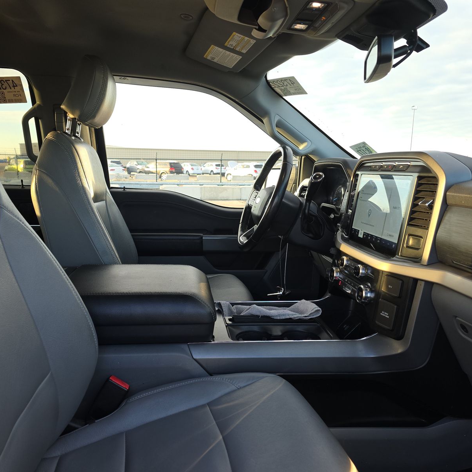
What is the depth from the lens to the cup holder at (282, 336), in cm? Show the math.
Edge pixels: (236, 335), (318, 335)
Actual span across the line of sight ≈ 20.0 cm
Span in the image = 318 - 236 = 82 px
Focal length ≈ 420 px
Depth = focal length · actual span / span in the image = 420 · 20.0 / 82 = 102.4 cm
